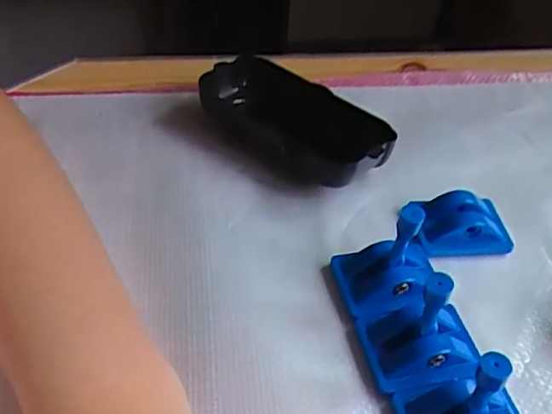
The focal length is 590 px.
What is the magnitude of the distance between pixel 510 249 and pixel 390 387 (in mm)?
106

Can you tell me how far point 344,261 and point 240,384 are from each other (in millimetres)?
76

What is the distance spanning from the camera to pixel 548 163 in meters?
0.342

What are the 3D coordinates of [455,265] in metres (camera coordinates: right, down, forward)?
(0.084, 0.027, 0.273)

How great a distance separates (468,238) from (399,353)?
7.9cm

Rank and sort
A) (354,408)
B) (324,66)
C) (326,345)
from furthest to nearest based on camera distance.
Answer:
(324,66), (326,345), (354,408)

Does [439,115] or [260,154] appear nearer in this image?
[260,154]

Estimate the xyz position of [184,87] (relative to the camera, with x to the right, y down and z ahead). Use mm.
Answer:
(-59, -77, 377)

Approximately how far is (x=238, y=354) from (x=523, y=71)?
1.029 feet

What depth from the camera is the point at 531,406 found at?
225 millimetres

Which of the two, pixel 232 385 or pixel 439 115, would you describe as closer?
pixel 232 385

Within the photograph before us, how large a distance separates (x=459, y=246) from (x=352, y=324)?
0.071 m

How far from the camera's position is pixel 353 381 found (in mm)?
227

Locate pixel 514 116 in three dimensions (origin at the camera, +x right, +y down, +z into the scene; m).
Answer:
(0.154, -0.059, 0.378)

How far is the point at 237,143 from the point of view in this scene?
326mm

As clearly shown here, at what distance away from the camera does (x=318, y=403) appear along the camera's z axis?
0.716 feet

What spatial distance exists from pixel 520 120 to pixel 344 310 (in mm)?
203

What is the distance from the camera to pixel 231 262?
0.268m

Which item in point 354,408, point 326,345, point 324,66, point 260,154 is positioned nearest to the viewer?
point 354,408

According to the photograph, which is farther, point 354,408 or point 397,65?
point 397,65

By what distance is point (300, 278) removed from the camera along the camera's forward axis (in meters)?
0.263

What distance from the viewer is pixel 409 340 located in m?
0.227

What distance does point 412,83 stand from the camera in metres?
0.400
